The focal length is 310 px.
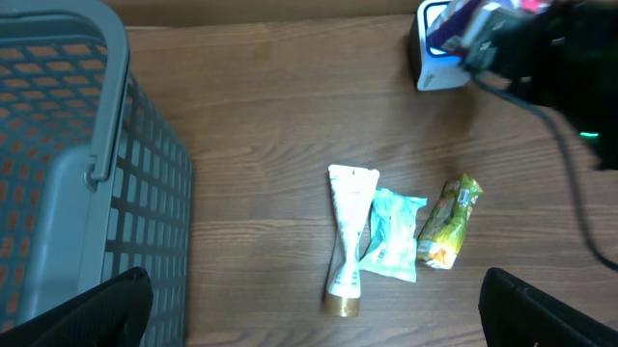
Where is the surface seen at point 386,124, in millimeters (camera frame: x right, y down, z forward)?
(129, -84, 529)

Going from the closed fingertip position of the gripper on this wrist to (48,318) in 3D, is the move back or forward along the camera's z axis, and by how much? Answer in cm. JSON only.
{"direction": "back", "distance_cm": 3.0}

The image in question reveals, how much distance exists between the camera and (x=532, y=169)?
49.8 cm

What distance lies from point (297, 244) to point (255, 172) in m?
0.136

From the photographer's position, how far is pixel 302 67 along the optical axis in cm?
56.6

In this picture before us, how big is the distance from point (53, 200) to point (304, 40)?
1.649 ft

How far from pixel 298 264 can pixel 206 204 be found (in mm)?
176

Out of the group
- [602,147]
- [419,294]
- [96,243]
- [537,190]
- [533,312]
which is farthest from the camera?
[537,190]

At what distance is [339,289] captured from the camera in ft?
1.349

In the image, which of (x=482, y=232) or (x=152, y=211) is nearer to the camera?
(x=152, y=211)

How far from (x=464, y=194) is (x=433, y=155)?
9.8cm

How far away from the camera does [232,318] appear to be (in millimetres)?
456

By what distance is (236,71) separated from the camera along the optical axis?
0.569 metres

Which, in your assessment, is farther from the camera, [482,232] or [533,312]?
[482,232]

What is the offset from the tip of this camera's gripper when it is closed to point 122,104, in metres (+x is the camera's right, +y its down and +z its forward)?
(-0.148, -0.089, 0.152)

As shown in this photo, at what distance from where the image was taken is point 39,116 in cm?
42.6

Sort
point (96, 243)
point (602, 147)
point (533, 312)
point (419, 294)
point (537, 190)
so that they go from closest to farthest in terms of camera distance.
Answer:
point (533, 312) → point (96, 243) → point (602, 147) → point (419, 294) → point (537, 190)

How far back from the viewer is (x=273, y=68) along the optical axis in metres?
0.567

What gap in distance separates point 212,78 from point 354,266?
40.8 cm

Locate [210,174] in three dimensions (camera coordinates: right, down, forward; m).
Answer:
(-0.164, 0.001, 0.517)

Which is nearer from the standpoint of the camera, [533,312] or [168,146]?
[533,312]

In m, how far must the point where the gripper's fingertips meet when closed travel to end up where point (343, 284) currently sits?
0.337

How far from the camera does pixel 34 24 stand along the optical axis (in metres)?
0.279

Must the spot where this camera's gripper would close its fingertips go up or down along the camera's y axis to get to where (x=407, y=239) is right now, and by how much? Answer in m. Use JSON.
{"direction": "down", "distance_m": 0.058}

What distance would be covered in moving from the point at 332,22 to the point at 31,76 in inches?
18.28

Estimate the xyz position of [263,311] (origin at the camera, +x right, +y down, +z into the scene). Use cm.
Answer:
(-6.9, 20.1, 45.6)

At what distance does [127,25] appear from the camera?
2.002 ft
